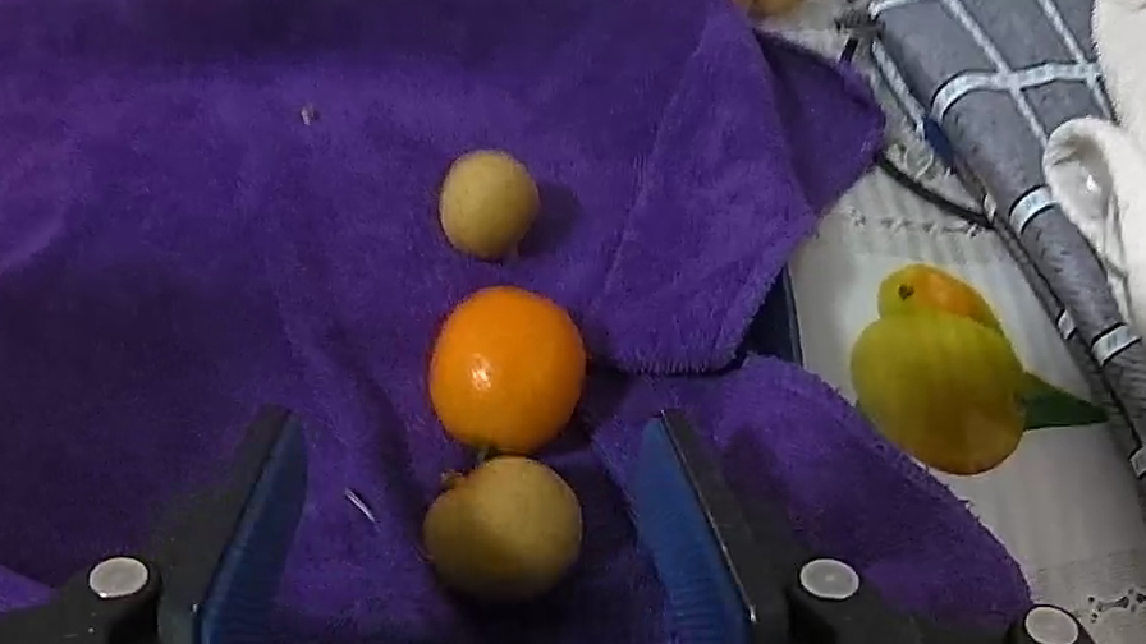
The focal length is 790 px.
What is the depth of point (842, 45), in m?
0.252
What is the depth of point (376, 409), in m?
0.167
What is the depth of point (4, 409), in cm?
16.9
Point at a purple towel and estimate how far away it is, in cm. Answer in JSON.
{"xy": [183, 225], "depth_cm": 21.0}
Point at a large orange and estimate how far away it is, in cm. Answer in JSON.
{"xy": [509, 352], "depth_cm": 14.7}
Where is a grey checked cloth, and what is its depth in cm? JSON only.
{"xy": [985, 51], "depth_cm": 19.8}
